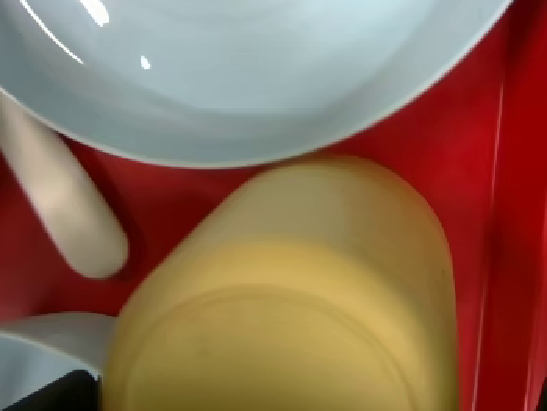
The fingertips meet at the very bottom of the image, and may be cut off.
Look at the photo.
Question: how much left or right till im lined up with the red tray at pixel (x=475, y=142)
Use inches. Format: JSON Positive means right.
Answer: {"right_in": 1.8}

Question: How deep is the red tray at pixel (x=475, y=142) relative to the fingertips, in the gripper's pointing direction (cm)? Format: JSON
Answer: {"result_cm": 7.0}

